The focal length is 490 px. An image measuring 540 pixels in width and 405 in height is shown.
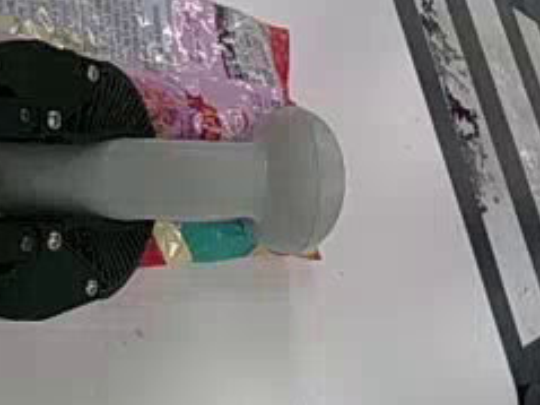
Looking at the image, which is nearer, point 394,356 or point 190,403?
point 190,403

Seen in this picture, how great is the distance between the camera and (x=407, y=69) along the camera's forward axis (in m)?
0.538

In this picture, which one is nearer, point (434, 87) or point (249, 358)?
point (249, 358)

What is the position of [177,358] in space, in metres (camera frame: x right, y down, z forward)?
(-0.049, 0.084, 0.273)

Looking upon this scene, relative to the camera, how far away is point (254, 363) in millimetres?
302

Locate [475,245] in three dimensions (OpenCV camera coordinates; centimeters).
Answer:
(90.8, 18.9, 211.4)

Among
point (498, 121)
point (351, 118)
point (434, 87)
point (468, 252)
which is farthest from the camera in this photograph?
point (498, 121)

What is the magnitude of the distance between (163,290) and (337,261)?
0.479 ft

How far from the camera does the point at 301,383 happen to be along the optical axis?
12.59 inches

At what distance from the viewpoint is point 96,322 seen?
252 mm

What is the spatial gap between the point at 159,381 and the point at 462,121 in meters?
2.426

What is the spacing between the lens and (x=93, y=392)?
0.242m

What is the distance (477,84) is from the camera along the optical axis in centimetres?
268.7

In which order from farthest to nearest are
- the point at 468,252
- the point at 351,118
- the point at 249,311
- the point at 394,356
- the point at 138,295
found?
the point at 468,252
the point at 351,118
the point at 394,356
the point at 249,311
the point at 138,295

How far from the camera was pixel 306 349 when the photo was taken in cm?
33.0

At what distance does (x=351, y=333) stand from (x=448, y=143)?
2052 millimetres

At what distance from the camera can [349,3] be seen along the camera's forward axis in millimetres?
499

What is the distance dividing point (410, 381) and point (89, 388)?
25.1 cm

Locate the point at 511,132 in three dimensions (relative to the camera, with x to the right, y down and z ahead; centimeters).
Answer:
(145.4, -42.1, 282.8)

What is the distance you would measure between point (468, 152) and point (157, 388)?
2.353m

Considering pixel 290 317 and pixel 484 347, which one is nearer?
pixel 290 317

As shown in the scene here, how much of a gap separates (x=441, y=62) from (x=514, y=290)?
1186mm

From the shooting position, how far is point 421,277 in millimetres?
439
